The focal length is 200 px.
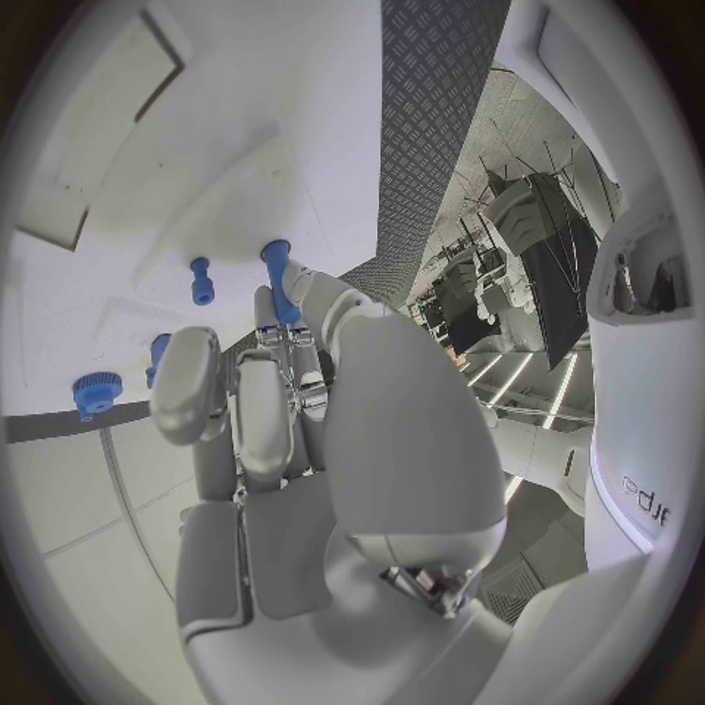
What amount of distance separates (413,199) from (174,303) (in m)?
0.199

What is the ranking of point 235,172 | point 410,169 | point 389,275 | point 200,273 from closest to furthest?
point 235,172, point 200,273, point 410,169, point 389,275

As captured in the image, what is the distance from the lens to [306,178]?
0.087 meters

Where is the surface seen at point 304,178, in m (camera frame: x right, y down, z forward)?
(-0.021, -0.072, 0.086)

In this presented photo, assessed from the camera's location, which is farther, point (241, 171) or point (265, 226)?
point (265, 226)

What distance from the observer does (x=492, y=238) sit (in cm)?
201.9

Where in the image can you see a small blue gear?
[93,391]

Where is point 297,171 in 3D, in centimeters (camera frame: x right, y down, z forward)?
(-2.4, -7.2, 8.0)

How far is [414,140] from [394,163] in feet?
0.062

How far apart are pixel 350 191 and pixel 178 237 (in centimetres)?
10.1

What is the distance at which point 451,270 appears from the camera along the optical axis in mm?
2001

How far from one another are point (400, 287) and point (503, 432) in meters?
0.338

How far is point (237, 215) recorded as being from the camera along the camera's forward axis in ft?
0.269

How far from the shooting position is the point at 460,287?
197.5 cm

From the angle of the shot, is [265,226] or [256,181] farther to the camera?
[265,226]

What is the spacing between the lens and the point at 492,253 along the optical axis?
6.867 feet

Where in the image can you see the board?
[118, 193]

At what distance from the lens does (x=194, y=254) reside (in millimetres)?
85

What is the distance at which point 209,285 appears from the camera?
89mm
